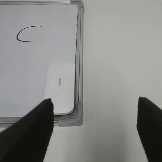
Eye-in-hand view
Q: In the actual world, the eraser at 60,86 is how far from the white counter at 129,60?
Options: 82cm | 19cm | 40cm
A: 19cm
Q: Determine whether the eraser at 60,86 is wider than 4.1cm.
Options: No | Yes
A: Yes
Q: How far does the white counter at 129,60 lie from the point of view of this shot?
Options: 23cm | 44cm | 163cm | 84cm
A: 44cm
